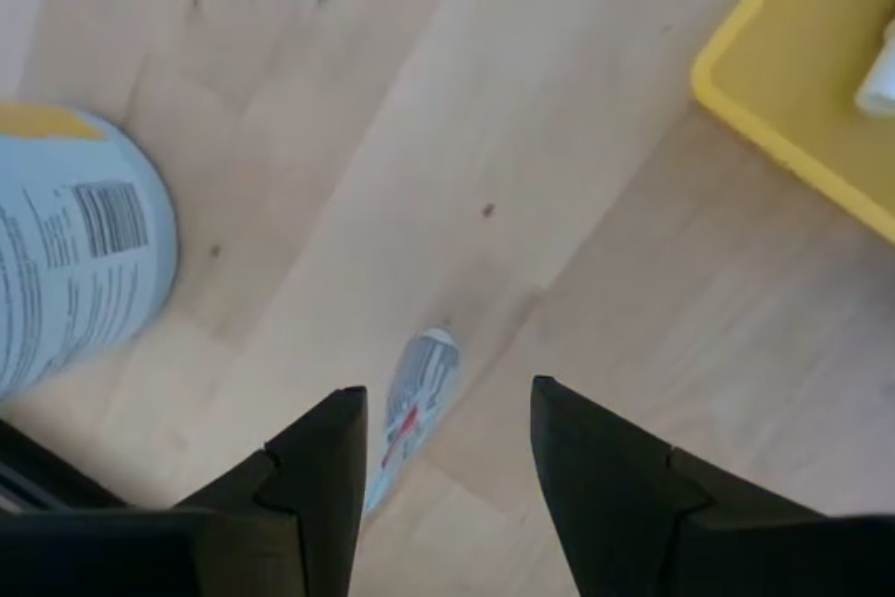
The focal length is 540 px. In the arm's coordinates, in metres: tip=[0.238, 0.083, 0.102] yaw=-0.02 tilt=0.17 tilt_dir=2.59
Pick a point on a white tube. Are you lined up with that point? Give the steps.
White tube: pixel (890, 92)
Where the gripper would land: (462, 280)
Error right in the image ≈ 0.127 m
Error up in the image ≈ 0.066 m
Image right, in the arm's axes = (cos(yaw), sin(yaw)) = (cos(-0.02), sin(-0.02)) = (1.000, -0.020)
Image up, in the arm's axes = (-sin(yaw), cos(yaw)) = (0.020, 1.000)
Move = error right * image right + error up * image up = 0.127 * (1.000, -0.020) + 0.066 * (0.020, 1.000) = (0.128, 0.063) m
Goal = tip + move = (0.238, 0.083) + (0.128, 0.063) = (0.366, 0.146) m
Distance to move = sqrt(0.128^2 + 0.063^2) = 0.143 m
Lined up (within 0.02 m)? 0.143 >= 0.02, so no
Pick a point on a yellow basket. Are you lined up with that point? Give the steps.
Yellow basket: pixel (786, 57)
Where the gripper would land: (462, 280)
Error right in the image ≈ 0.101 m
Error up in the image ≈ 0.078 m
Image right, in the arm's axes = (cos(yaw), sin(yaw)) = (cos(-0.02), sin(-0.02)) = (1.000, -0.020)
Image up, in the arm's axes = (-sin(yaw), cos(yaw)) = (0.020, 1.000)
Move = error right * image right + error up * image up = 0.101 * (1.000, -0.020) + 0.078 * (0.020, 1.000) = (0.103, 0.076) m
Goal = tip + move = (0.238, 0.083) + (0.103, 0.076) = (0.341, 0.159) m
Distance to move = sqrt(0.103^2 + 0.076^2) = 0.128 m
Lined up (within 0.02 m)? 0.128 >= 0.02, so no
